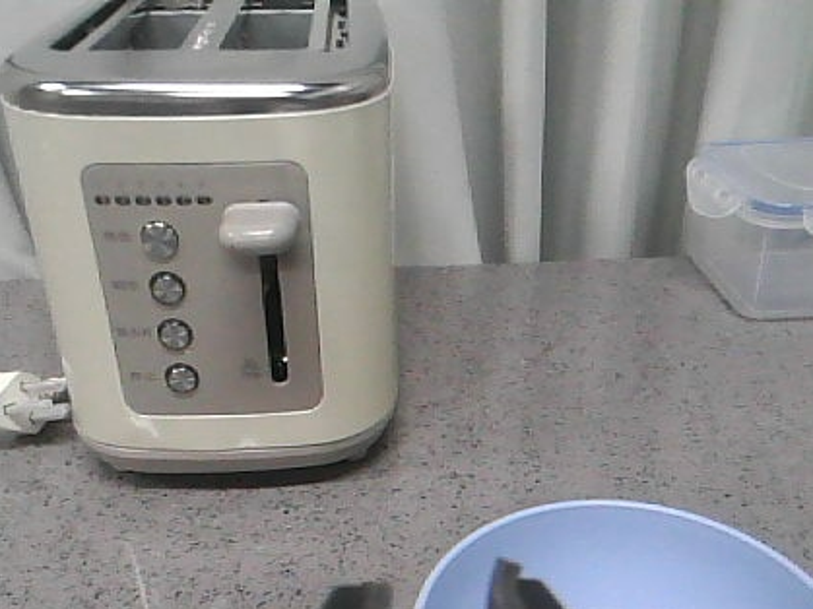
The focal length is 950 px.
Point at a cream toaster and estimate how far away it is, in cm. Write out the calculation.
Position in the image: (200, 144)
Opposite edges: (33, 239), (388, 230)
Apparent size = sqrt((388 - 33)^2 + (239 - 230)^2) = 355 px
Actual size: about 13.9 cm
Depth = focal length * actual size / apparent size = 950 * 13.9 / 355 = 37.2 cm
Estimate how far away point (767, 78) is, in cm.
63.2
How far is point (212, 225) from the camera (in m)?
0.363
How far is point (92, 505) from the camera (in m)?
0.430
